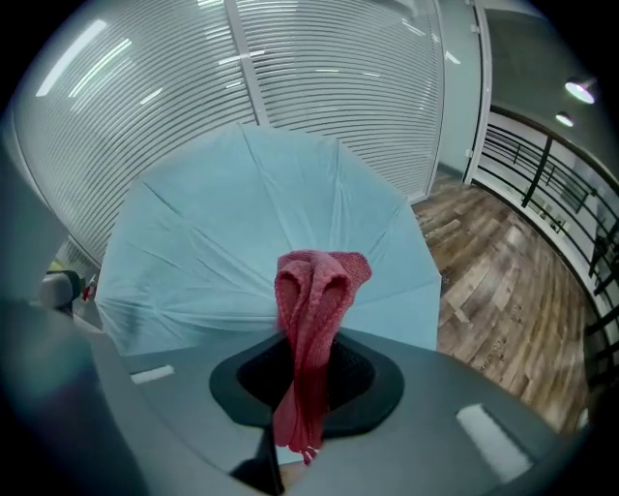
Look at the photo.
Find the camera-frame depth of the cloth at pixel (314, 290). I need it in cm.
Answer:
7.5
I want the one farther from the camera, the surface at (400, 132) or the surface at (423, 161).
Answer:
surface at (423, 161)
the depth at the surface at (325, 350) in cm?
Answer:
7.3
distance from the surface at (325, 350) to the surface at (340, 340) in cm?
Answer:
1.1
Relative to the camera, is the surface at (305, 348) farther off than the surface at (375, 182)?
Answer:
nope
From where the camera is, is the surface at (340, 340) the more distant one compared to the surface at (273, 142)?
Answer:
nope
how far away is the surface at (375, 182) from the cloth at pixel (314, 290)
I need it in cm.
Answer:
29.6
